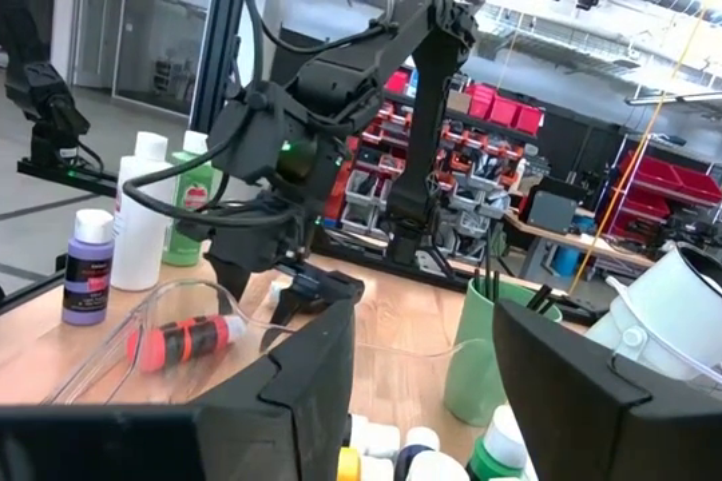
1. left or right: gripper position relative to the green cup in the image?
Left.
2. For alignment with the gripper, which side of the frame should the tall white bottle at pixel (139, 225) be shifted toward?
Right.
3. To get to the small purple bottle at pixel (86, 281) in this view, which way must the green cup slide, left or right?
Left.
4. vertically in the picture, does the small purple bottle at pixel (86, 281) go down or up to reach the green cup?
Down.
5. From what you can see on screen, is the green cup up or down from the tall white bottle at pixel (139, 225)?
Down.
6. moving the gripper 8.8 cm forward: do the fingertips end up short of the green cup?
Yes.
